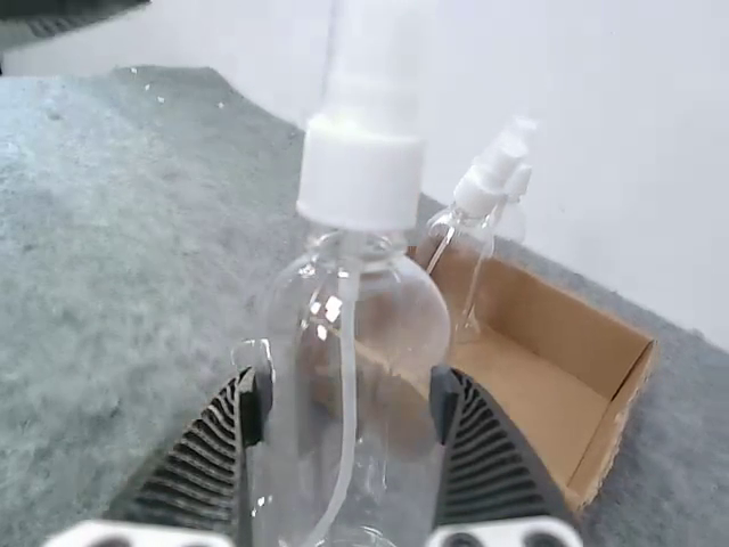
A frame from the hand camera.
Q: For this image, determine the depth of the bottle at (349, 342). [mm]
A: roughly 126 millimeters
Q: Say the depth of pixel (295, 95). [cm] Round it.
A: roughly 62 centimeters
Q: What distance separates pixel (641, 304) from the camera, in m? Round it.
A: roughly 0.46 meters
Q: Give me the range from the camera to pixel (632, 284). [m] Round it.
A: roughly 0.46 meters
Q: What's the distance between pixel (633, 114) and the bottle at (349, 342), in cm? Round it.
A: roughly 39 centimeters
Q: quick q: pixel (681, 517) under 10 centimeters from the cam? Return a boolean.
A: false
